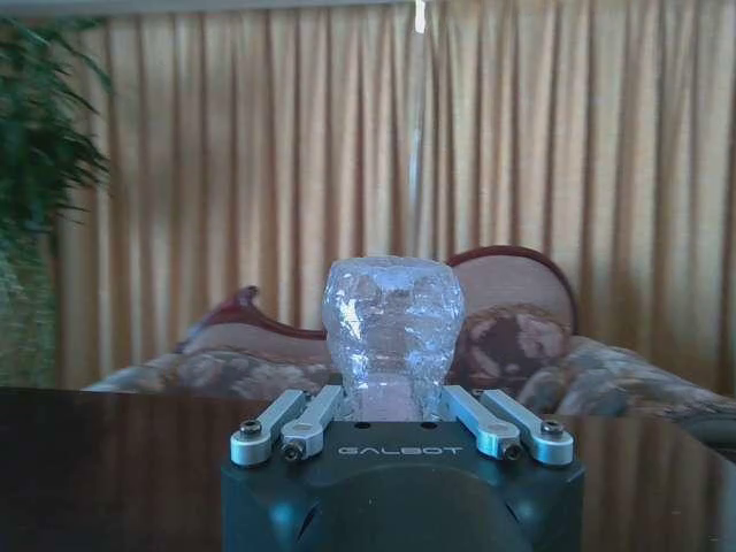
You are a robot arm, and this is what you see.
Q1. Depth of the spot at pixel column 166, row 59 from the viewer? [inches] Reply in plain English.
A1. The spot at pixel column 166, row 59 is at a depth of 97.6 inches.

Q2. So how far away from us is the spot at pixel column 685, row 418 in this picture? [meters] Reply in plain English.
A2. Looking through the camera, the spot at pixel column 685, row 418 is about 0.962 meters away.

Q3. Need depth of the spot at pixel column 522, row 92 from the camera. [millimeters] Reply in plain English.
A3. The spot at pixel column 522, row 92 is at a depth of 2345 millimeters.

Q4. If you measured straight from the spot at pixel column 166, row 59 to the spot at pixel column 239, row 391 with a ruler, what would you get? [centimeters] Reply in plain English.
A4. The distance from the spot at pixel column 166, row 59 to the spot at pixel column 239, row 391 is 194.4 centimeters.

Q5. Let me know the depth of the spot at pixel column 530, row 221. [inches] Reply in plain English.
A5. The distance between the lens and the spot at pixel column 530, row 221 is 93.5 inches.

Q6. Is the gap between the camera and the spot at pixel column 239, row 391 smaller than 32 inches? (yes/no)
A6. No.

